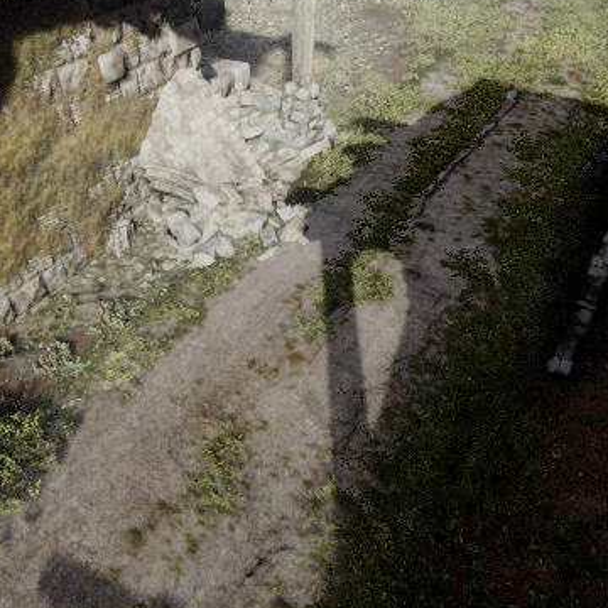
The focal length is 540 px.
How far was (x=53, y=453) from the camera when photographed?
621 centimetres

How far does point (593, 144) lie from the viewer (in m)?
10.9

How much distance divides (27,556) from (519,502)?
5075 millimetres

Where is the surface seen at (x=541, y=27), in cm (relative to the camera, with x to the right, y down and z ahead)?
(602, -697, 1392)

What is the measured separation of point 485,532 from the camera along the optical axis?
5.56 meters

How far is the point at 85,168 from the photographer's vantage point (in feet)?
26.6

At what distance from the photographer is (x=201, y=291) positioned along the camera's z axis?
7.98 metres

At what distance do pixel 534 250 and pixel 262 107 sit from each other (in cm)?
604

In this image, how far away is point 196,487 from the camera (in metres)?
5.88

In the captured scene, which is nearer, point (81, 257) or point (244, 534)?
point (244, 534)

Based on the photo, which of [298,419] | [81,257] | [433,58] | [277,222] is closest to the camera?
[298,419]

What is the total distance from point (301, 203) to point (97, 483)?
18.7ft

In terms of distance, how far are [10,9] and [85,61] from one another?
122 cm

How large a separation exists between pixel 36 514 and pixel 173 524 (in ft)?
4.78

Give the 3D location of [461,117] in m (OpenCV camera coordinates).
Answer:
(3.39, -3.98, 11.71)

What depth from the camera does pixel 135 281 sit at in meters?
8.49

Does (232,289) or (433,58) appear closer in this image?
(232,289)

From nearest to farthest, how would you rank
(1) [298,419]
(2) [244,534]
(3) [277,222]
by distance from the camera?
1. (2) [244,534]
2. (1) [298,419]
3. (3) [277,222]

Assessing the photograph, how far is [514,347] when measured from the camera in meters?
7.22

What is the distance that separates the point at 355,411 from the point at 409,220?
160 inches

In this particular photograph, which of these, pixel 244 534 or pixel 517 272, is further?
pixel 517 272

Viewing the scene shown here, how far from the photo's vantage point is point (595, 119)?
38.1 ft

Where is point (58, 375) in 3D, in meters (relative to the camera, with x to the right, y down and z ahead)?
(-3.25, 0.96, 7.17)
